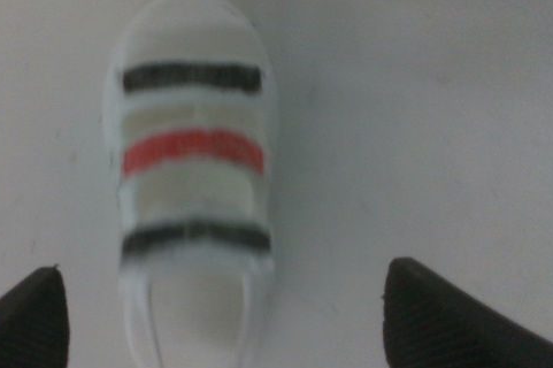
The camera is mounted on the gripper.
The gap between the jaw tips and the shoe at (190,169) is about 1.7 inches.
